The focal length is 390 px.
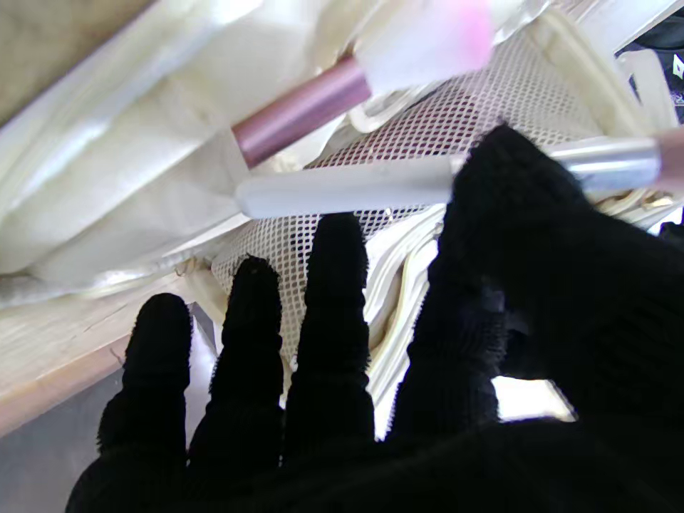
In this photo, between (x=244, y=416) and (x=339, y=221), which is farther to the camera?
(x=339, y=221)

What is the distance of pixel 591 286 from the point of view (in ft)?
0.202

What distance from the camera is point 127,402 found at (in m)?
0.104

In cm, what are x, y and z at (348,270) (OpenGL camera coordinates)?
(0.1, -0.5, -13.1)

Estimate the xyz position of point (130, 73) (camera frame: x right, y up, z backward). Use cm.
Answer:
(-4.2, 3.6, -7.2)

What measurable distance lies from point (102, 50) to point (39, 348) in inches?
10.61

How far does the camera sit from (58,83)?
0.070 metres

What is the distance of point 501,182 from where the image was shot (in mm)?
77

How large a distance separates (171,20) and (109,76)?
0.053 feet

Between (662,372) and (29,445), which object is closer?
(662,372)

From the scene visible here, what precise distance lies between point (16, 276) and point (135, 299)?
0.184m

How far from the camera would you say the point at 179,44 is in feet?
0.237

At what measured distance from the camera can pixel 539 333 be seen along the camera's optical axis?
0.221 ft

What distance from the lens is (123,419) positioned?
0.329ft

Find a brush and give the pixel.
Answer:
(448, 174)

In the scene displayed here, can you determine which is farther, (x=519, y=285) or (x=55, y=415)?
(x=55, y=415)

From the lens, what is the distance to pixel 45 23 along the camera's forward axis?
2.30 inches

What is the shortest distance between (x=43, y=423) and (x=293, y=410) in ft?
1.299
